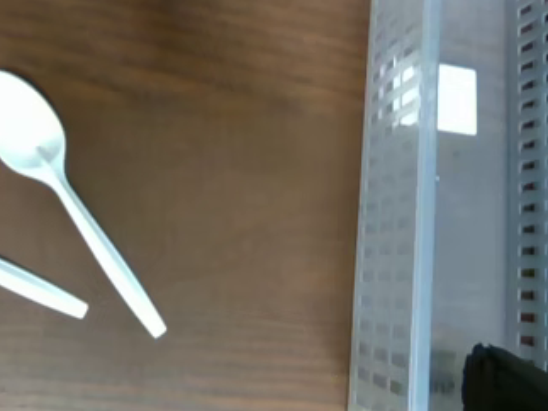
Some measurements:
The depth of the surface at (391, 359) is 28 centimeters.
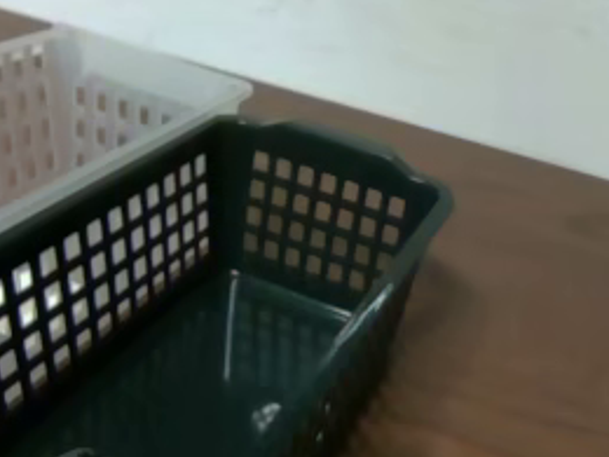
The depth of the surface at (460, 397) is 36 centimeters.
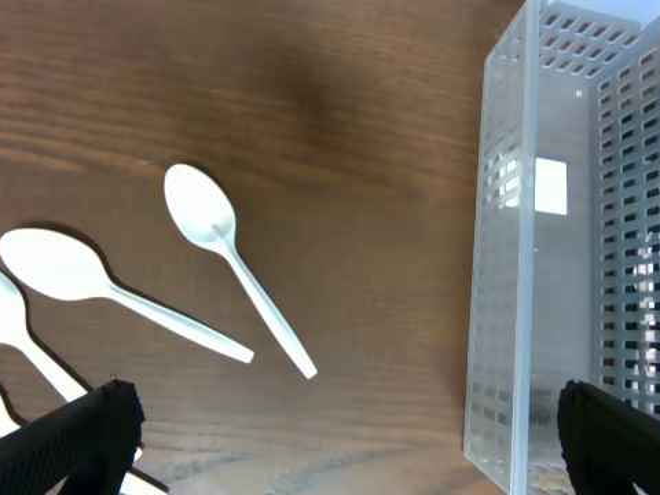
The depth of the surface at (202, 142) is 32 centimeters.
